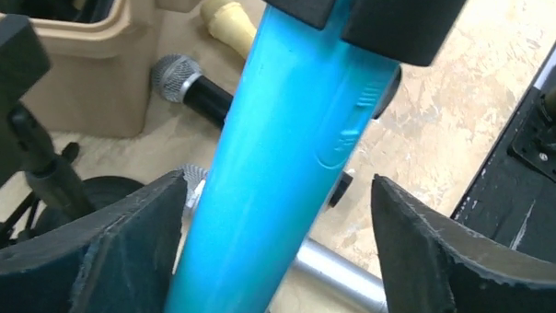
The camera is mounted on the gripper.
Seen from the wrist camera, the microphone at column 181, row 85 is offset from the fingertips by 0.11 metres to the left.
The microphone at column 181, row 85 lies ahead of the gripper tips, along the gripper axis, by 0.20 metres.
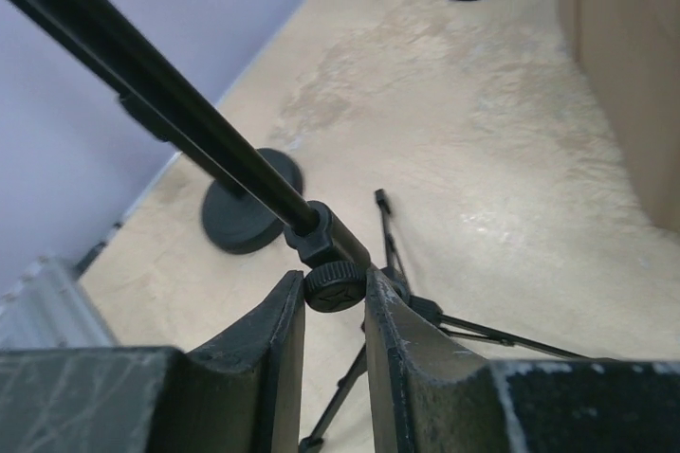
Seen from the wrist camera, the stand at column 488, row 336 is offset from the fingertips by 0.09 metres to the right.
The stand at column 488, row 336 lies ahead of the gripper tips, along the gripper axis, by 0.04 metres.
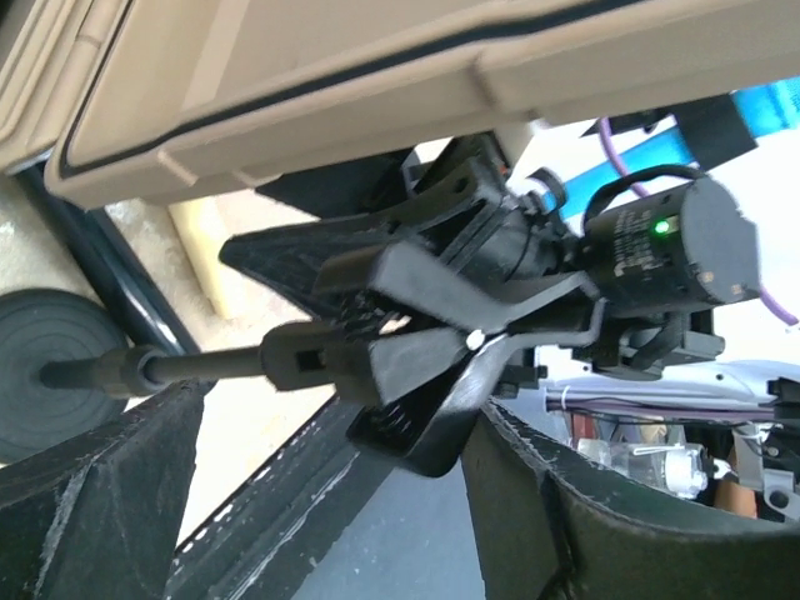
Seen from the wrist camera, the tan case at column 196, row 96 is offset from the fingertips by 0.03 metres to the left.
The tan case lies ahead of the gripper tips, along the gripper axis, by 0.05 metres.
